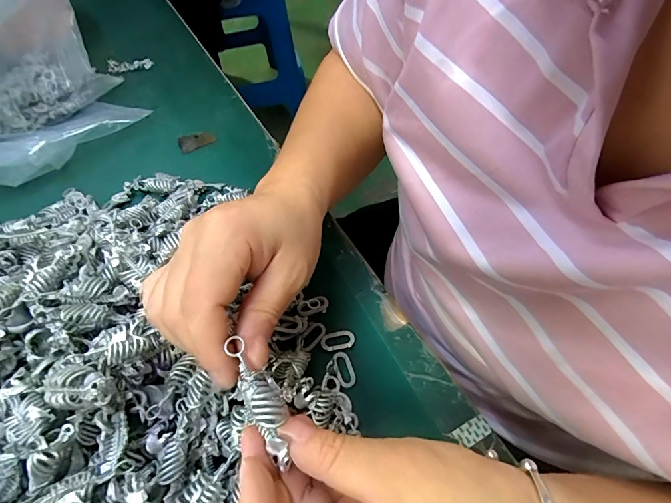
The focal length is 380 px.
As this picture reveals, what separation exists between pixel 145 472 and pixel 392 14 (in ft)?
0.983

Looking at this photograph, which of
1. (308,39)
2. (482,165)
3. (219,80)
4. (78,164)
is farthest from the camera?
(308,39)

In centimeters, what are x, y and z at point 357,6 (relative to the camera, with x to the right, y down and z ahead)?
(1.6, -17.7, 27.3)

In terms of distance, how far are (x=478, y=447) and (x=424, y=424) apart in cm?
3.5

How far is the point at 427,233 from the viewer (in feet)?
0.764

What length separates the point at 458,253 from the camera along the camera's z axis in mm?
216

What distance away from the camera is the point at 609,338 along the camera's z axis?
0.596 feet

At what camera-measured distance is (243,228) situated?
7.10 inches

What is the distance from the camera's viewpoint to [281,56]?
1219 mm

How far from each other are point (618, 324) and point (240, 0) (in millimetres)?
1159

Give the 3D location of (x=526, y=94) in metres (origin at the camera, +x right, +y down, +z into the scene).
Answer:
(0.090, -0.073, 0.177)

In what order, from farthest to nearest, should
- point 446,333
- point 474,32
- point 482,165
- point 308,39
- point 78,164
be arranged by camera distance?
point 308,39, point 78,164, point 446,333, point 482,165, point 474,32

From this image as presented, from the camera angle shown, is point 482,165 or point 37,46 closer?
point 482,165

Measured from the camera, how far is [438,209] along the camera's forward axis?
0.226m

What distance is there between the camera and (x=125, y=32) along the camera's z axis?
19.79 inches

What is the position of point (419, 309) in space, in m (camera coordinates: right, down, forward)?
(0.078, 0.055, 0.354)

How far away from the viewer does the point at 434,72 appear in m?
0.194

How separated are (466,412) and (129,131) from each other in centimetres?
39.6

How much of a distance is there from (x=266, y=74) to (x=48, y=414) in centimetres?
153.6

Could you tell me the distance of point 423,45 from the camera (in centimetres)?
19.1

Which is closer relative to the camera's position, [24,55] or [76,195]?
[76,195]

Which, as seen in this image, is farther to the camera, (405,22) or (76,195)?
(76,195)

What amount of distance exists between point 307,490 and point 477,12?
230 millimetres
